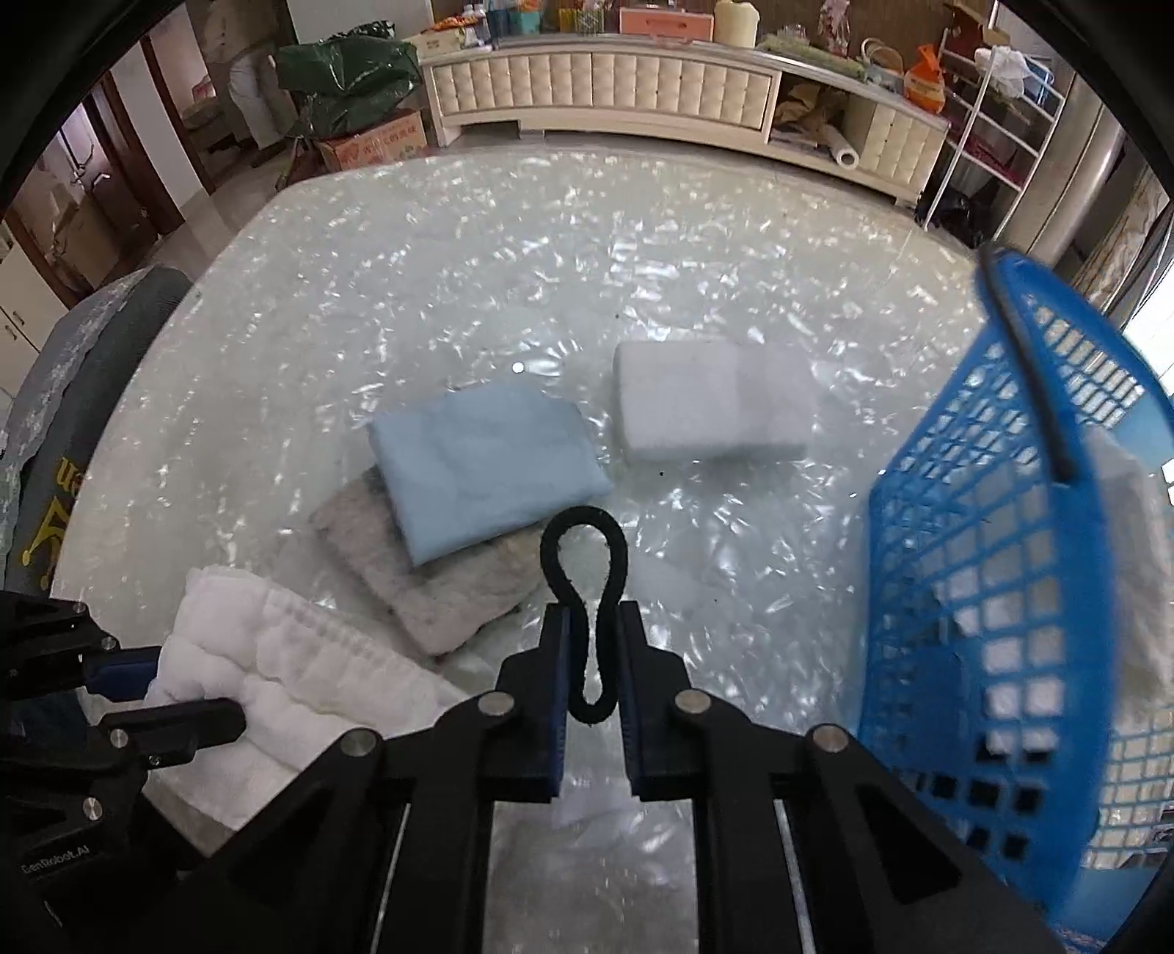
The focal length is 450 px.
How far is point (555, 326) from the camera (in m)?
0.220
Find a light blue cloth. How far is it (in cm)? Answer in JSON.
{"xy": [475, 465], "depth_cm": 16.8}
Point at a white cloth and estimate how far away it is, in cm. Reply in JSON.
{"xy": [690, 398], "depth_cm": 17.6}
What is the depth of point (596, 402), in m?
0.200
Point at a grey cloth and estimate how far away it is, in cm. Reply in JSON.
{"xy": [442, 601], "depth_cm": 15.3}
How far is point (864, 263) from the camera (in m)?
0.250
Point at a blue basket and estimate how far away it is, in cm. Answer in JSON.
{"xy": [955, 531], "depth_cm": 10.9}
